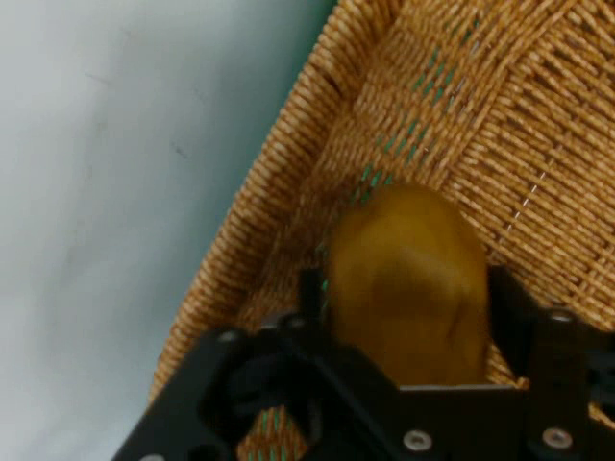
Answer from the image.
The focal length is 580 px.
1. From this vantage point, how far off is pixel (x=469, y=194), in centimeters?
approx. 20.5 cm
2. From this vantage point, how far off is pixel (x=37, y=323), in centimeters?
approx. 26.3 cm
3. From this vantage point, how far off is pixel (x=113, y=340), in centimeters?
approx. 25.4 cm
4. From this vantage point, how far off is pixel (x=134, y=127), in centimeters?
approx. 24.9 cm
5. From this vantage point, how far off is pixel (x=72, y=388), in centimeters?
approx. 25.9 cm
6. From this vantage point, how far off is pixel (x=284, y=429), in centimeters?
approx. 21.5 cm
